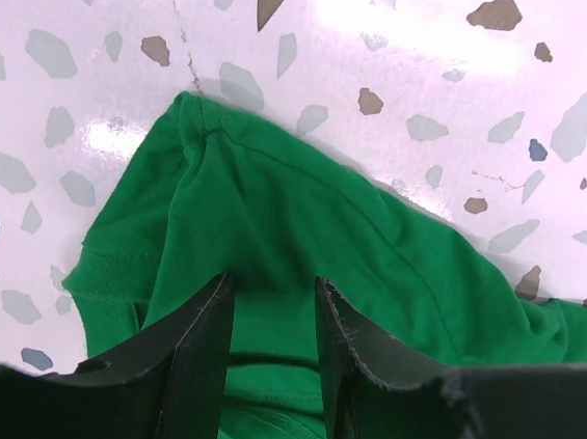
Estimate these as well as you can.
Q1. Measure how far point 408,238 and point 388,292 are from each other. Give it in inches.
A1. 1.0 in

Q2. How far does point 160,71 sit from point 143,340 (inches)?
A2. 3.9 in

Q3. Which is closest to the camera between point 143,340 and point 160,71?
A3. point 143,340

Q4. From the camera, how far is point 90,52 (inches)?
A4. 5.5 in

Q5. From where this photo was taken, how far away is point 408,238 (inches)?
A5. 6.4 in

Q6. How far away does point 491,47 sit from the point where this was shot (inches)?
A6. 5.7 in

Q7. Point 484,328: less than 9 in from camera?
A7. yes

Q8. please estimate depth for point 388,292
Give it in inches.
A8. 6.8 in

